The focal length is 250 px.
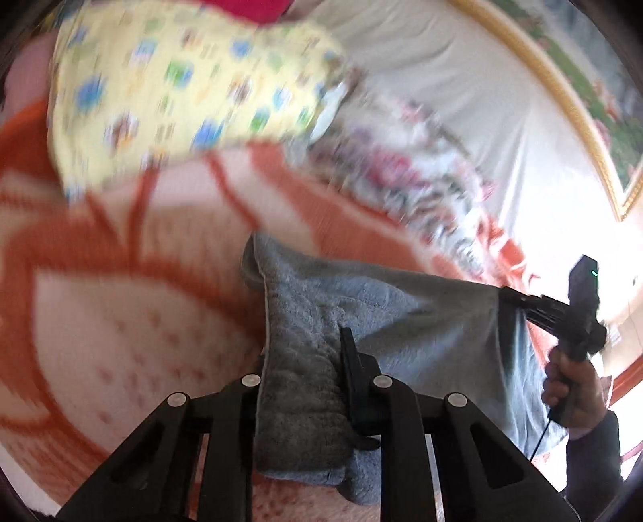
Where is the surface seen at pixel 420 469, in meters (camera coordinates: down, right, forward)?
(0.048, 0.025, 0.041)

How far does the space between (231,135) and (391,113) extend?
277 mm

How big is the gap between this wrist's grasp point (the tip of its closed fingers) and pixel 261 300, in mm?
85

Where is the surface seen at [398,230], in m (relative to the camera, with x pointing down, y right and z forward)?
(-0.058, 0.122, 0.353)

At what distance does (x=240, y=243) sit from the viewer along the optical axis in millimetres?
227

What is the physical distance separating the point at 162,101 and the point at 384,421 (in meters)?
0.267

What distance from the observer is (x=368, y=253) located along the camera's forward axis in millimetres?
294

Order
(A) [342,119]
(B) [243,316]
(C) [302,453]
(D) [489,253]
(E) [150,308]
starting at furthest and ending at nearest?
(D) [489,253] > (A) [342,119] > (B) [243,316] > (E) [150,308] > (C) [302,453]

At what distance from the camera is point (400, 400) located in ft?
0.227

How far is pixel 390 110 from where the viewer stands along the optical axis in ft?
1.153

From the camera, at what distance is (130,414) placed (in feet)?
0.347

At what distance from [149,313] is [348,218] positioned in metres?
0.251

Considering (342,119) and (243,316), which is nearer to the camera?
(243,316)

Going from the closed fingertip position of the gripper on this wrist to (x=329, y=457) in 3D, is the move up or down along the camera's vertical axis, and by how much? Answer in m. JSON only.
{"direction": "down", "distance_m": 0.027}

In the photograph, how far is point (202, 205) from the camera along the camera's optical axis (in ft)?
0.730

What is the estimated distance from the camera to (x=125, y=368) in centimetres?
12.0

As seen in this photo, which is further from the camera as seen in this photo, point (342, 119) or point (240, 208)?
point (342, 119)

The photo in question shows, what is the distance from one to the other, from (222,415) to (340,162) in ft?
1.186

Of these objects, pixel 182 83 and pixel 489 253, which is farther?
pixel 489 253

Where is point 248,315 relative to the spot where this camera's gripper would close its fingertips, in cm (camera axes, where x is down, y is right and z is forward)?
(0.2, -5.3, 5.8)

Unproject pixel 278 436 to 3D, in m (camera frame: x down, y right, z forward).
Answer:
(0.055, -0.013, 0.067)

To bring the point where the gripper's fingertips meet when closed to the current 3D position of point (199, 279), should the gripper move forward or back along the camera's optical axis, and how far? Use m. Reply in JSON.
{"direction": "forward", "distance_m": 0.055}

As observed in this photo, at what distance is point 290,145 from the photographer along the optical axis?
12.53 inches

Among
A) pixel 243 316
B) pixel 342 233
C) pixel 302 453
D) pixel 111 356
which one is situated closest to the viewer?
pixel 302 453

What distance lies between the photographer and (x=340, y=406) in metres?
0.082

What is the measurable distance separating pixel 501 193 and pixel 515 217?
9.3cm

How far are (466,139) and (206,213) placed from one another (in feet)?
1.833
